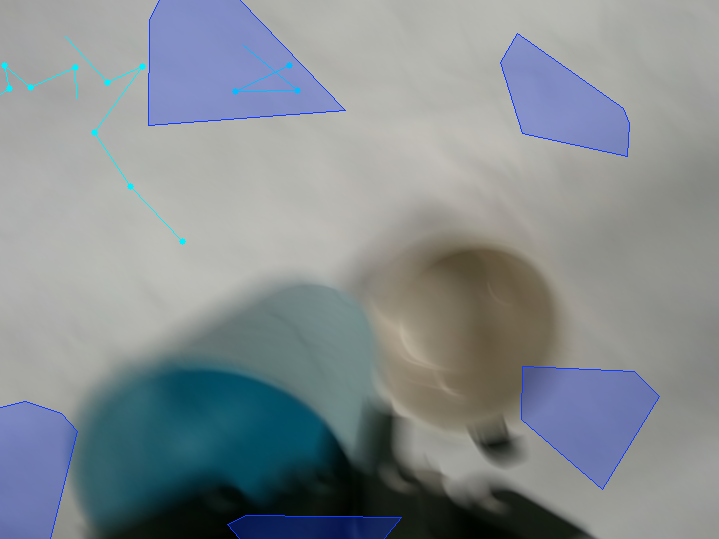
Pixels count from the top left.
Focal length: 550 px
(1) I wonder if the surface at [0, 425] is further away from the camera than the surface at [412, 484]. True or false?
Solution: True
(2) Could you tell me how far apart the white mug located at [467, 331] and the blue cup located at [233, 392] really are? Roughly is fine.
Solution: 0.16 m
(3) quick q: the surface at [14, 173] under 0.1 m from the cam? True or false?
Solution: False
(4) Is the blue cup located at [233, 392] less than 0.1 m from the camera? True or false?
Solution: False
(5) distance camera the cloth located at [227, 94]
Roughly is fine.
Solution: 0.30 m
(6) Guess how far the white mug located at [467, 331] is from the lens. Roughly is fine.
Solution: 0.32 m
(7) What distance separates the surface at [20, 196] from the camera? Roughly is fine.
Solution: 0.30 m
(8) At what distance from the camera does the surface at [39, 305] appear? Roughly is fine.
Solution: 0.31 m
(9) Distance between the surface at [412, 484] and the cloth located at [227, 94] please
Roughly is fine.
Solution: 0.24 m
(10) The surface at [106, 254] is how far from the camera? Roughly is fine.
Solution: 0.31 m
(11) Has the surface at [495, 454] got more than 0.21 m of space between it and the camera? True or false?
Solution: True
